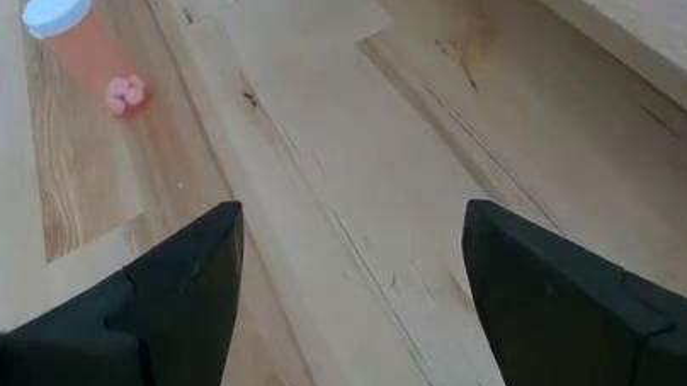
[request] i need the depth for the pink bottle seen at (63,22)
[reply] 21.6cm
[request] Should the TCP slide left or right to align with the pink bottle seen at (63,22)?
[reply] left
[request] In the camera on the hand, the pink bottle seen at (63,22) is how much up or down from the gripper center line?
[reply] up by 1.8cm
